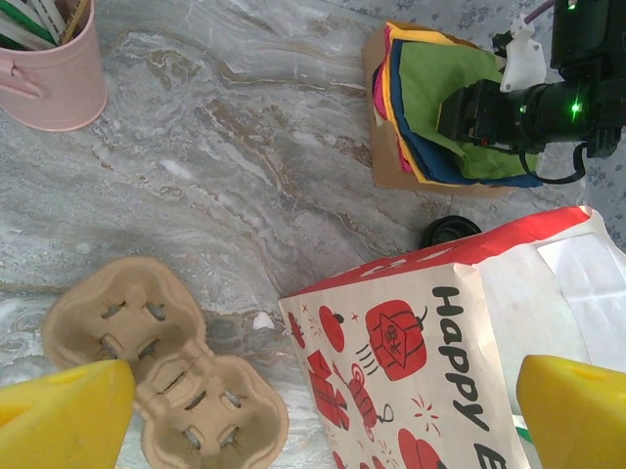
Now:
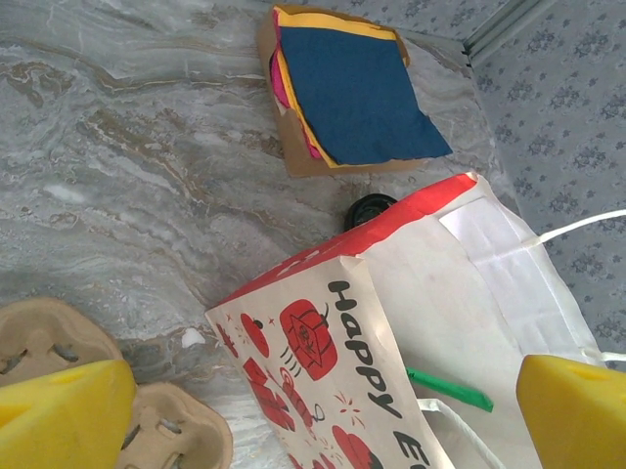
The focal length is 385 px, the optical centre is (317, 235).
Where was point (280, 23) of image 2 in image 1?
[393, 37]
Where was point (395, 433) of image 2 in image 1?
[476, 445]
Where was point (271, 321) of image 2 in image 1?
[354, 317]
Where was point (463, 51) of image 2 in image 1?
hidden
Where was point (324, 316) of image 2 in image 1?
[420, 318]
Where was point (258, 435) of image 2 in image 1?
[308, 427]
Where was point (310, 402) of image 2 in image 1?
[380, 401]
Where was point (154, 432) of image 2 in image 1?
[217, 401]
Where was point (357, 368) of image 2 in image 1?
[447, 375]
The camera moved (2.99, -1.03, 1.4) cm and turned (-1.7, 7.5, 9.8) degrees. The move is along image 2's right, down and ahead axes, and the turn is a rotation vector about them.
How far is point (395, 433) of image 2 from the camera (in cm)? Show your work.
In image 1: (476, 445)
Lens distortion: small
Without the rotation = (476, 445) rotated by (1.7, -7.5, -9.8) degrees = (448, 397)
Shift in x = 448 - 395 = 53 px
Pixels from centre = 448 - 317 = 131 px
Depth = (focal length · move right - pixels from centre · move ahead) / shift = (385 · 2.99 - 131 · 1.4) / 53 = (1151.15 - 183.4) / 53 = 967.75 / 53 = 18.3 cm
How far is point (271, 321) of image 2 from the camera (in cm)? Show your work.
In image 1: (354, 317)
Lens distortion: small
Without the rotation = (354, 317) rotated by (1.7, -7.5, -9.8) degrees = (316, 302)
Shift in x = 316 - 271 = 45 px
Pixels from centre = 316 - 317 = -1 px
Depth = (focal length · move right - pixels from centre · move ahead) / shift = (385 · 2.99 - (-1) · 1.4) / 45 = (1151.15 - (-1.4)) / 45 = 1152.55 / 45 = 25.6 cm
